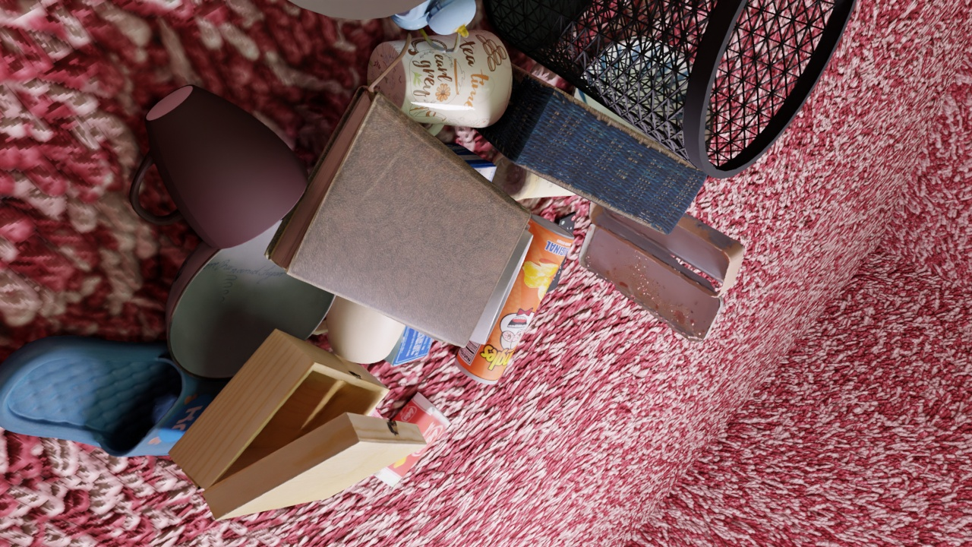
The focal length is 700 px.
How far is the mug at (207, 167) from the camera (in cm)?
46.5
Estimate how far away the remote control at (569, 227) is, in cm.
93.9
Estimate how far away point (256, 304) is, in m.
0.520
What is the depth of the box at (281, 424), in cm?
62.4
